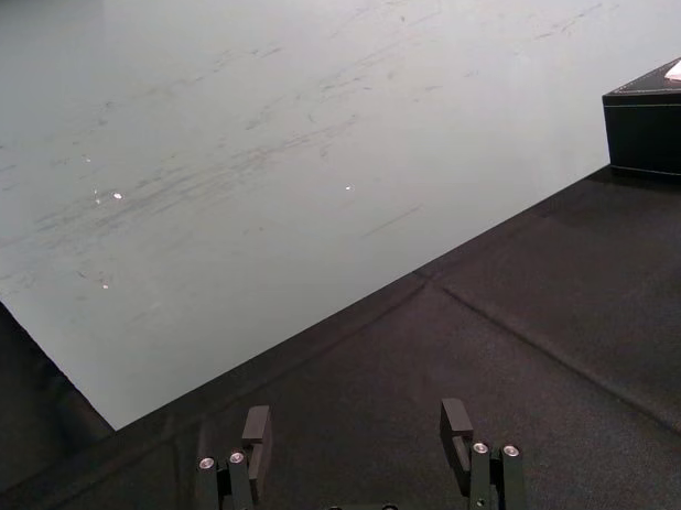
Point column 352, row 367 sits 17.9 inches from the camera.
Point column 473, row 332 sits 16.5 inches from the camera.
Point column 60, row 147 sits 22.5 inches from the camera.
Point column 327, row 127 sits 25.6 inches from the camera.
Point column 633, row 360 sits 11.9 inches from the camera.
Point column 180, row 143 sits 23.7 inches from the camera.
